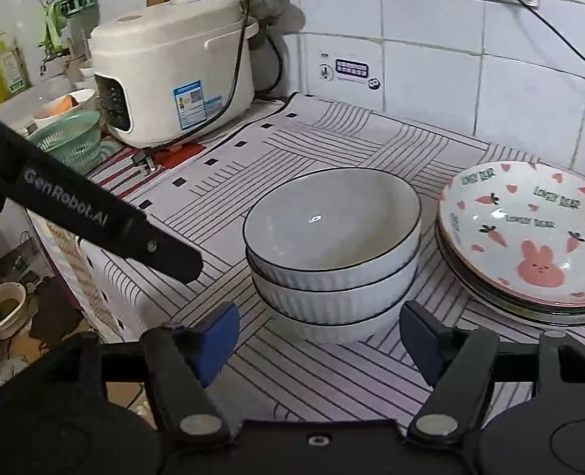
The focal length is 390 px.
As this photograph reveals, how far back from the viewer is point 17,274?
5.358 ft

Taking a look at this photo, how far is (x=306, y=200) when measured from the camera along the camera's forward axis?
29.8cm

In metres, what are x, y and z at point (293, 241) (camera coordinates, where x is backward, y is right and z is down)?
(-0.282, 0.001, 0.003)

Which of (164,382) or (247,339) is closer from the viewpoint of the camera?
(164,382)

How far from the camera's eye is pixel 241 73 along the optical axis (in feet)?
1.978

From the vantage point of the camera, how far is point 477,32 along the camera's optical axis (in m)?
0.424

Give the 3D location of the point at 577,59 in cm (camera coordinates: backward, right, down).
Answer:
(-35.2, 33.9, -21.1)

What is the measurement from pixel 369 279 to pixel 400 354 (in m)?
0.093

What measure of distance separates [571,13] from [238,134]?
0.493 metres

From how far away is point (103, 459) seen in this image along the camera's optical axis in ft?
0.156

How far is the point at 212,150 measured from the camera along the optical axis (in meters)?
0.566

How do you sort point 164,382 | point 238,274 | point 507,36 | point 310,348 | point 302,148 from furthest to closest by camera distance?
point 302,148 → point 507,36 → point 238,274 → point 310,348 → point 164,382

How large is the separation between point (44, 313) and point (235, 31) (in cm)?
146.9

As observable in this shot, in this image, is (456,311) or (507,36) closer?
(456,311)

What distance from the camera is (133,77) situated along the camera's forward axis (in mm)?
494

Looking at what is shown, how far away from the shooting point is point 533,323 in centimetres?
24.0

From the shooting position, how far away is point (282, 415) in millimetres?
258

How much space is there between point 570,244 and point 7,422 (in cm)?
39.1

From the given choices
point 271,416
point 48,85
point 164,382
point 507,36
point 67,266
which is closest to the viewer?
point 164,382

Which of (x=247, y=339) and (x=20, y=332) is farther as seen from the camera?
(x=20, y=332)

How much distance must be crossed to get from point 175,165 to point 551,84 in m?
0.519

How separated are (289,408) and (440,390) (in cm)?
21.3

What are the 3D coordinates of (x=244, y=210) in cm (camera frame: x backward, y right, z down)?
(-44.3, -5.4, -3.0)
